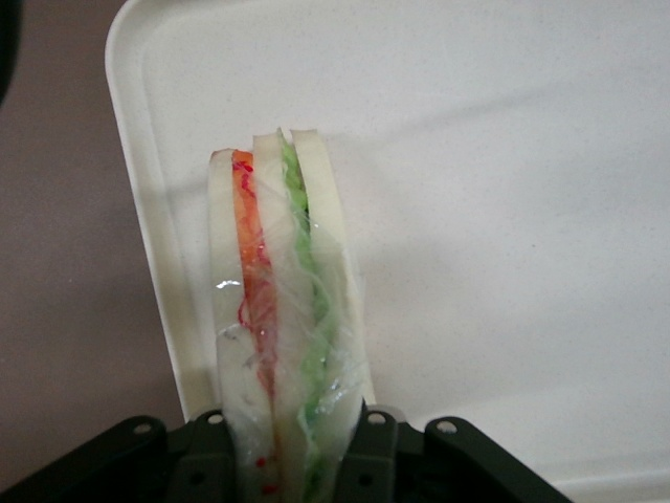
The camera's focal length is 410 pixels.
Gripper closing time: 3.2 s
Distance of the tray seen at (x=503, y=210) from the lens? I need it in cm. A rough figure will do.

~19 centimetres

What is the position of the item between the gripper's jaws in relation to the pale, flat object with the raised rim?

The wrapped sandwich is over the pale tray.

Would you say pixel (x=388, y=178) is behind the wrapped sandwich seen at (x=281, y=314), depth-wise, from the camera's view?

yes

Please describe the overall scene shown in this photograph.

A sandwich in clear wrapping, with visible red-orange and green fillings, is positioned between the black jaws of a gripper. An off-white tray with rounded corners and a raised rim fills most of the view, and a brownish surface is visible on the left.

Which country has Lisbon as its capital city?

Portugal

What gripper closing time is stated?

3.2 s

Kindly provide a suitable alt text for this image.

A black gripper is positioned around a clear-wrapped sandwich over an off-white tray.

